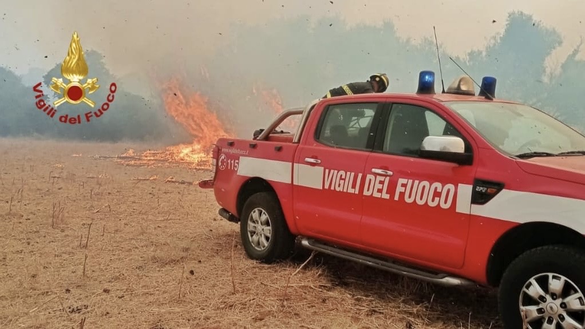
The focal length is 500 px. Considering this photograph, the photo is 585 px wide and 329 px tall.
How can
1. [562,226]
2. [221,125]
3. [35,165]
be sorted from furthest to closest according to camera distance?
1. [221,125]
2. [35,165]
3. [562,226]

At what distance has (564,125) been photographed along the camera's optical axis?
13.2 feet

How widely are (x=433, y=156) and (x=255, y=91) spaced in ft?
42.5

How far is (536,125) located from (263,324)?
2510 mm

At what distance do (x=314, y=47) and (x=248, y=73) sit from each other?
8.46 ft

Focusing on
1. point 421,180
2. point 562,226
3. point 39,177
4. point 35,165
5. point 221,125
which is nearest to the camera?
point 562,226

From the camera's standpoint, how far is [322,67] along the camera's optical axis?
1453cm

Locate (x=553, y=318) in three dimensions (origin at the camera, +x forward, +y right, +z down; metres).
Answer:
(2.81, 1.46, 0.87)

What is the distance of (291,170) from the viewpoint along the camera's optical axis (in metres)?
4.64

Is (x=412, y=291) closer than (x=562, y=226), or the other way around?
(x=562, y=226)

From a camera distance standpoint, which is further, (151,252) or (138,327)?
(151,252)

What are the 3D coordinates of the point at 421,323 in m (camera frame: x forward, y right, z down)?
(3.60, 0.93, 1.14)

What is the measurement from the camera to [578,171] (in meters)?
2.84

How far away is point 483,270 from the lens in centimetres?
319

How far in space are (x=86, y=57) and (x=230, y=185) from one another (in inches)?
565

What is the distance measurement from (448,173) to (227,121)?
43.4 feet

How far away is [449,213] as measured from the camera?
3330 millimetres

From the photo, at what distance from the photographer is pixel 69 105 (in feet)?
65.0

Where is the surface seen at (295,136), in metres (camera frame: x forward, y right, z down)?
(4.77, 0.03, -0.27)

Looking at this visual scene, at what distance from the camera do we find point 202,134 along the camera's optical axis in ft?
52.6

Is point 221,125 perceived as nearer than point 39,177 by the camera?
No

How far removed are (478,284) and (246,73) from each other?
13.7 m

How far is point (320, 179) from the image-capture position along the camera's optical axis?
431 centimetres
